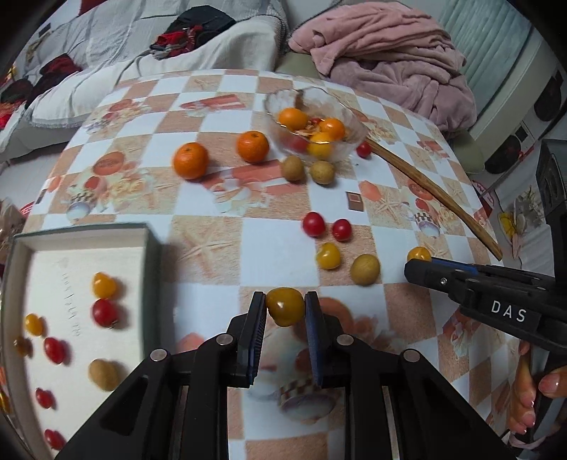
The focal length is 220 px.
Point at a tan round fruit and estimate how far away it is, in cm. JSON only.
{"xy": [365, 269], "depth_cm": 17.4}
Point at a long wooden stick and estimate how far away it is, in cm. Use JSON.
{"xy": [436, 193], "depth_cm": 27.0}
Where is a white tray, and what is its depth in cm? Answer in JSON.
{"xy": [151, 248], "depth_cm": 14.4}
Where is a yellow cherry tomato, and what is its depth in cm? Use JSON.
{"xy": [285, 307], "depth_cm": 11.1}
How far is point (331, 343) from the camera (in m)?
0.076
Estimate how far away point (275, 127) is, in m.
0.205
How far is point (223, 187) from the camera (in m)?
0.209
